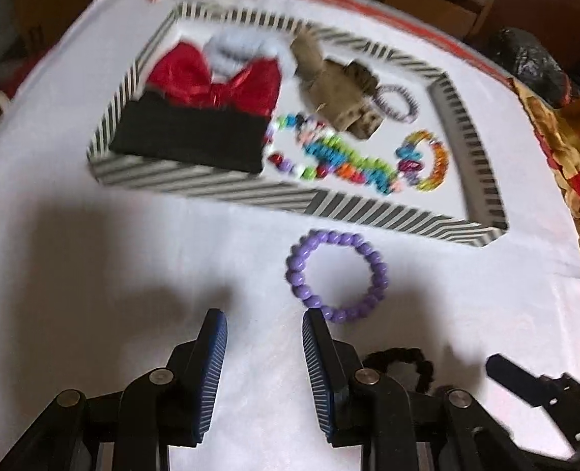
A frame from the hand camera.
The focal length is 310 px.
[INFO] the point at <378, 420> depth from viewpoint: 2.5 inches
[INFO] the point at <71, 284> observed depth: 6.2 inches
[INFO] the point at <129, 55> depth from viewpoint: 9.8 inches
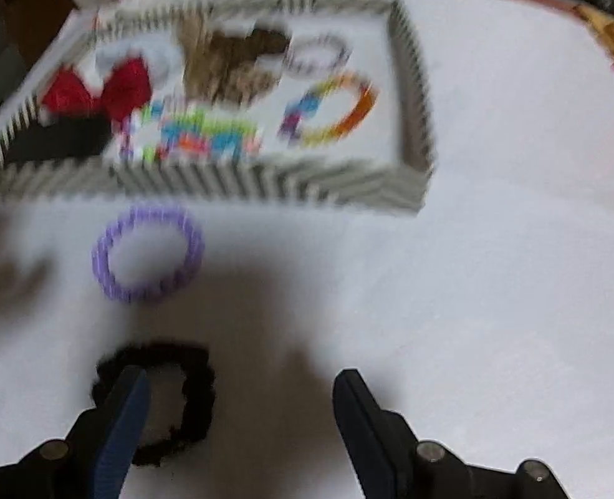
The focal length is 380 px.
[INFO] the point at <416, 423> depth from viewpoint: 6.0 inches
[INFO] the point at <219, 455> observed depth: 5.8 inches
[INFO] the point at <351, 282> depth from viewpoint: 7.4 inches
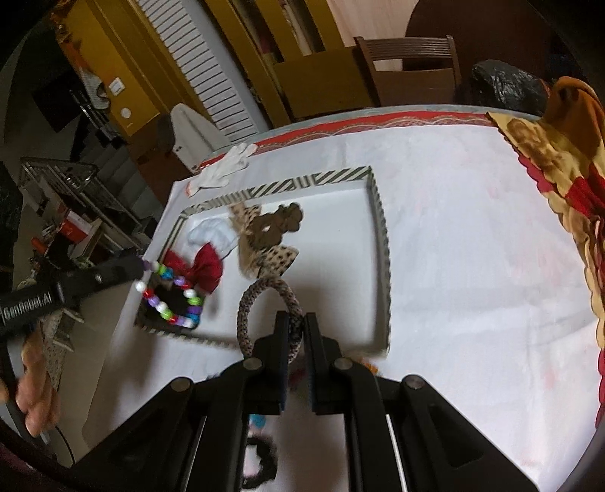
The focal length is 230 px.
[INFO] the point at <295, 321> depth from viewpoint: 4.8 inches
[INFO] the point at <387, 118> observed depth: 15.4 inches
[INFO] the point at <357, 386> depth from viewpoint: 2.5 inches
